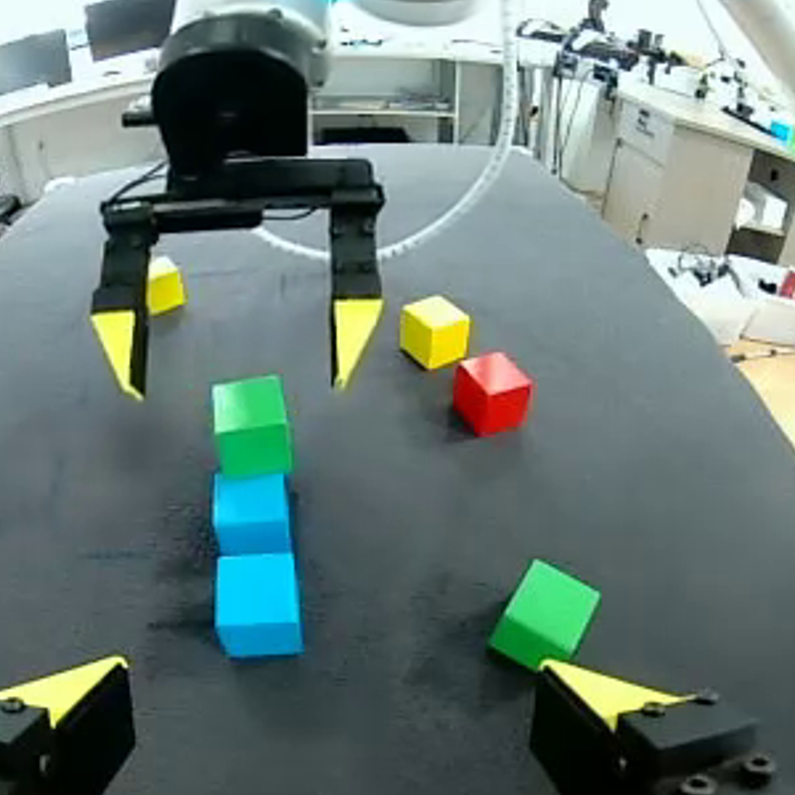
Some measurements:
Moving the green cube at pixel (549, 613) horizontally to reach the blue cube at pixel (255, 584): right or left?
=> Left.
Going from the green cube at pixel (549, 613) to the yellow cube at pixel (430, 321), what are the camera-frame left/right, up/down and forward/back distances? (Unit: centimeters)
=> 2.4 cm left / 14.1 cm up / 12.4 cm forward.
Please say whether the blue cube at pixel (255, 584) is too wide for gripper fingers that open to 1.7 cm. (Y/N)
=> Y.
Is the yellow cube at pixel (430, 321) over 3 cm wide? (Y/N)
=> Y.
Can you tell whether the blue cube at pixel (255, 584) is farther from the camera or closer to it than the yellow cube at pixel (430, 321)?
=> Closer.
